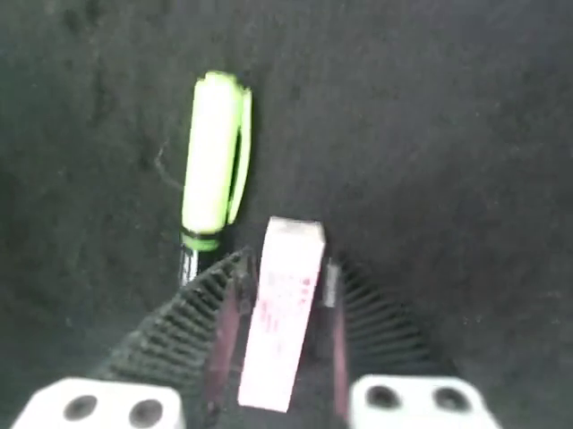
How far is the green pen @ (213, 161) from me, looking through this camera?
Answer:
Approx. 10.9 cm.
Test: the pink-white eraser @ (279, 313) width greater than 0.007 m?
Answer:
Yes.
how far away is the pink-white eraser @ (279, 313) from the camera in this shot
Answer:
Approx. 12.3 cm.
